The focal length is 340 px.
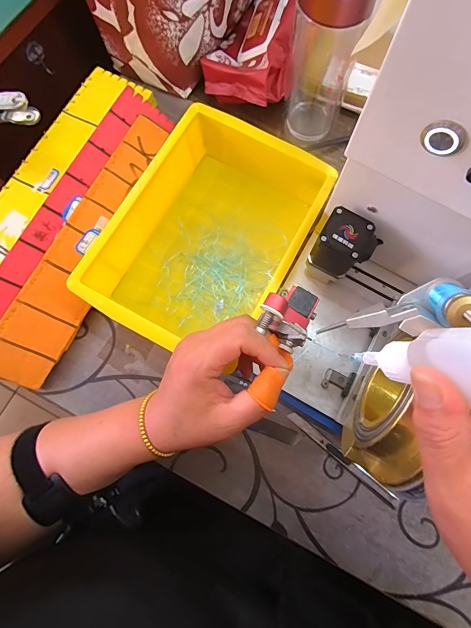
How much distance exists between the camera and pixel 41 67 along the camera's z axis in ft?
1.56

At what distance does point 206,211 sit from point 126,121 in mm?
143

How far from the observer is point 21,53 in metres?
0.44

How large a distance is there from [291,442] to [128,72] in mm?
510

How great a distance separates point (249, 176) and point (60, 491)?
38.0cm

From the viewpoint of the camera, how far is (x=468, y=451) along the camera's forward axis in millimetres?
139

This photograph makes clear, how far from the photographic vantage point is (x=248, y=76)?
38.6 cm

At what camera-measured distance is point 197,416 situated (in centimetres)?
25.5

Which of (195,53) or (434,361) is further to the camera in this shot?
(195,53)

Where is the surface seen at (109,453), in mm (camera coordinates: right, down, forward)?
(-98, 109, 289)

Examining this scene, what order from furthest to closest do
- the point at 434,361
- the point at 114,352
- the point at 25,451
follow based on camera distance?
the point at 114,352, the point at 25,451, the point at 434,361

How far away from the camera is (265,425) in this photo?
1.238 feet

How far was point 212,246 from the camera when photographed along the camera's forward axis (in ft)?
1.35

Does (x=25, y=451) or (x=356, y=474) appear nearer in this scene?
(x=25, y=451)

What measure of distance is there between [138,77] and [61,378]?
39.7cm

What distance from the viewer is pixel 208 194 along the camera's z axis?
1.415 ft

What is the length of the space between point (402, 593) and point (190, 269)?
0.40 m

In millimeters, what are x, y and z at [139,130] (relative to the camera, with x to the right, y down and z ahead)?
(-113, -221, 410)

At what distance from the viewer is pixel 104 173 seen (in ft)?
1.31

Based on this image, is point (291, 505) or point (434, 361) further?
point (291, 505)

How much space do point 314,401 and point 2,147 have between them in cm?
54.3

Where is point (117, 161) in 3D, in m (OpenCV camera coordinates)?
(-0.136, -0.180, 0.404)

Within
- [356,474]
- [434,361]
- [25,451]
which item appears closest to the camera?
[434,361]
